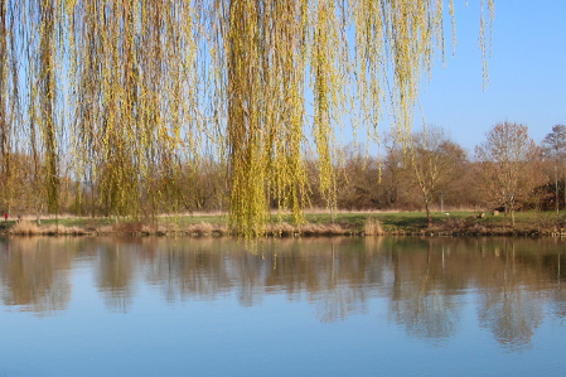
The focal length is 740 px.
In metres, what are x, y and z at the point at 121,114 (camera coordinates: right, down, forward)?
(-0.65, -0.30, 2.91)

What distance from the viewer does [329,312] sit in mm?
16764

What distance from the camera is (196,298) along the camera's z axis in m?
18.9

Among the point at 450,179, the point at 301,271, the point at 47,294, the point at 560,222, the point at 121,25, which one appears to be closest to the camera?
the point at 121,25

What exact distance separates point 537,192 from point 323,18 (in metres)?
42.3

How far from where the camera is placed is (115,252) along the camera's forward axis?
108 feet

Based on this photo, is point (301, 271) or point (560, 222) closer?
point (301, 271)

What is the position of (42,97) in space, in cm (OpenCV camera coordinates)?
(-105, -40, 315)

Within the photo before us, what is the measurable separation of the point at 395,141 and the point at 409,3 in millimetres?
596

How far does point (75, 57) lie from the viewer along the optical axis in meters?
3.04

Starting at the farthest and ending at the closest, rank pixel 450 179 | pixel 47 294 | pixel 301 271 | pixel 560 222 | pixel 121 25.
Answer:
pixel 560 222
pixel 450 179
pixel 301 271
pixel 47 294
pixel 121 25

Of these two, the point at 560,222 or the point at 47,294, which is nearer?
the point at 47,294

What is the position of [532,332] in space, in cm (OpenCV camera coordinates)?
(473, 277, 1499)

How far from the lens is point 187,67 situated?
10.1 feet

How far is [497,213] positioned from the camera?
42921 millimetres

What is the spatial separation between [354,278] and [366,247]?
1130 centimetres

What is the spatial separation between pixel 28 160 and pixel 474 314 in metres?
14.8

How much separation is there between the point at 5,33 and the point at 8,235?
3931 centimetres

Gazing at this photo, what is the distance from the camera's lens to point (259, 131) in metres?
3.09

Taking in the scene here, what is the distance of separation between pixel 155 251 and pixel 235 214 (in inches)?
1211

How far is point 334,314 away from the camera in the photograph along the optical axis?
1648 centimetres

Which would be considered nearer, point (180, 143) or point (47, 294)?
point (180, 143)

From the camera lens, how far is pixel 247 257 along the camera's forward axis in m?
29.2
